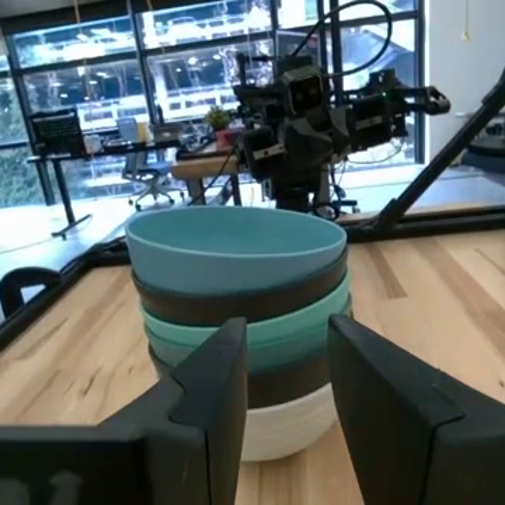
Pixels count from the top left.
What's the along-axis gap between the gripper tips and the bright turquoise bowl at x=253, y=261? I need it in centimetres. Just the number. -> 13.4
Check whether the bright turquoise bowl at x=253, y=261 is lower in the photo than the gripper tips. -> No.
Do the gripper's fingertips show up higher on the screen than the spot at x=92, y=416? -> Yes.
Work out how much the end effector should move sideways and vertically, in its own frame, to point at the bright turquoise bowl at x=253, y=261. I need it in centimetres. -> 0.5 to the left and 3.1 down
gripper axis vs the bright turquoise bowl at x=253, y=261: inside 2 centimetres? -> No.
